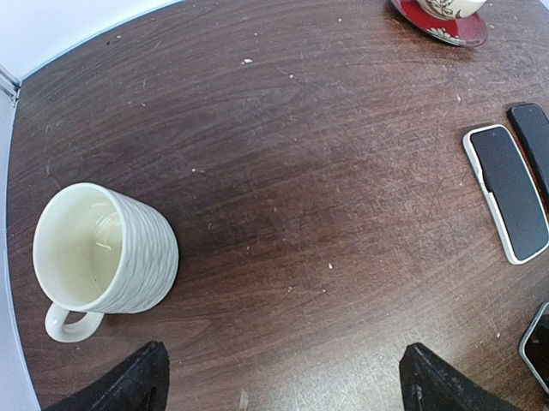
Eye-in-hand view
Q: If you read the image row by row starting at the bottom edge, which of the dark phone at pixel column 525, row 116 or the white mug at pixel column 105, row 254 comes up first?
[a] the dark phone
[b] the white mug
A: [b] the white mug
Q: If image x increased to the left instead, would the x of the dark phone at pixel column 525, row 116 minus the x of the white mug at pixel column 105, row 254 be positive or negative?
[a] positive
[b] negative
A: [b] negative
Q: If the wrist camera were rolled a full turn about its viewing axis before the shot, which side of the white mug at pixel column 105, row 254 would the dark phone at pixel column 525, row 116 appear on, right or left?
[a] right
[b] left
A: [a] right
